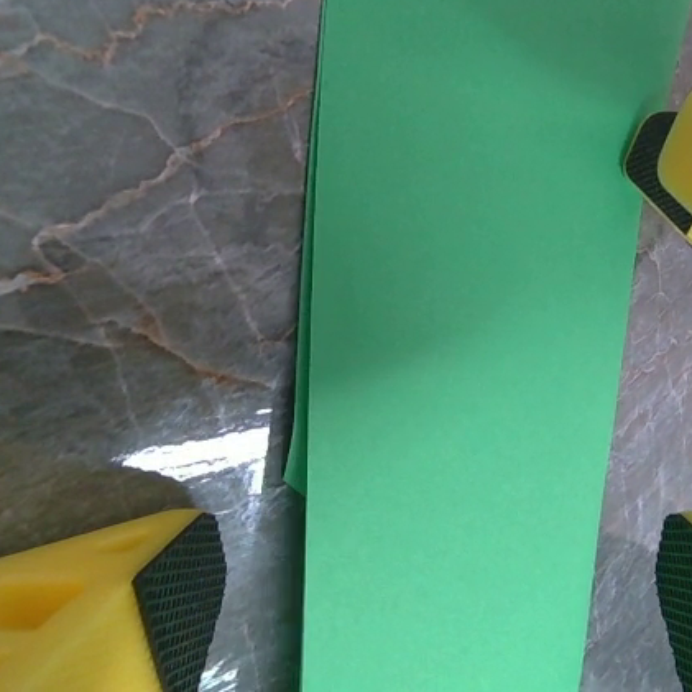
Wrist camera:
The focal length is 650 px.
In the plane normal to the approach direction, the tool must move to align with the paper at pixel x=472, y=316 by 6 mm right and 16 mm up.
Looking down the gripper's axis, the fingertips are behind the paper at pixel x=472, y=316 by 40 mm.
